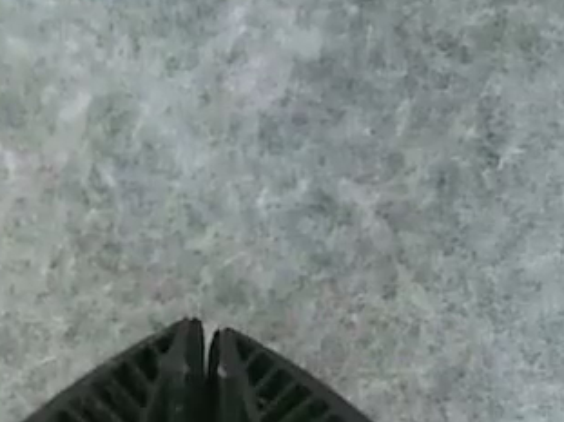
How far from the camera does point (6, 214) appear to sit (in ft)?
0.414

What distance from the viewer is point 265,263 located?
13.5 centimetres

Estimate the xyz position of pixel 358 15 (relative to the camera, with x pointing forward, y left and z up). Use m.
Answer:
(0.142, -0.013, 0.034)

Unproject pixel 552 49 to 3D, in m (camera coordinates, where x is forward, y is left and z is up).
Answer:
(0.150, -0.049, 0.029)

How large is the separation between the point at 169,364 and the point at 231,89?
1.88 inches

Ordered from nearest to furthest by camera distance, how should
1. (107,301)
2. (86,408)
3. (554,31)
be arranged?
(86,408)
(107,301)
(554,31)

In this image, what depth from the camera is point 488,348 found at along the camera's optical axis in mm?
144

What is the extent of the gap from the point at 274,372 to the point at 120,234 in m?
0.035

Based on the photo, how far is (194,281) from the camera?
132mm

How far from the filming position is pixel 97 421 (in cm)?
10.4

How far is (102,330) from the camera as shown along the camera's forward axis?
0.128m

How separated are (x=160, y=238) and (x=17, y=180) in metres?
0.024

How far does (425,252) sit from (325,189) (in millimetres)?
21

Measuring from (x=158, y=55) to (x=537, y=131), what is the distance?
2.71 inches

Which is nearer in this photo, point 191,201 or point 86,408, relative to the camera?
point 86,408

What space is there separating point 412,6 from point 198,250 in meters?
0.057

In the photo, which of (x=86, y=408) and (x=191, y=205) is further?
(x=191, y=205)

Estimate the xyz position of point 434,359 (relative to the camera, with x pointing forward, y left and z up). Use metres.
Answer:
(0.142, -0.026, -0.026)

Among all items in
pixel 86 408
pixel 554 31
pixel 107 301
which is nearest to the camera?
pixel 86 408

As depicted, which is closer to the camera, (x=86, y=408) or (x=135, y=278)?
(x=86, y=408)

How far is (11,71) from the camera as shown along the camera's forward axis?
12.7cm

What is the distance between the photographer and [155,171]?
0.132 metres

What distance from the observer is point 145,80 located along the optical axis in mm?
132
